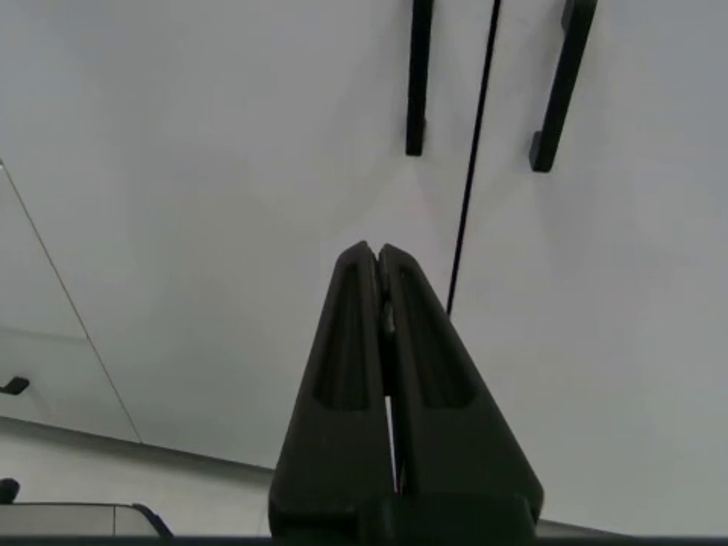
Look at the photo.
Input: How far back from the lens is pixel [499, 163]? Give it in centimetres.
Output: 32.1 centimetres from the camera.
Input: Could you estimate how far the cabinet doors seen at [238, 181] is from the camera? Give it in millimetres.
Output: Somewhere near 364 millimetres.
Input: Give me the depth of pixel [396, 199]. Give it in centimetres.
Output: Roughly 35.2 centimetres from the viewpoint.
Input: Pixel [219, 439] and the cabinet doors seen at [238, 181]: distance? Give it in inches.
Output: I get 16.0 inches.
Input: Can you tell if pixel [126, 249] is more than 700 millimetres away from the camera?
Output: no
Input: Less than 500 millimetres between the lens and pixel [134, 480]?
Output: no
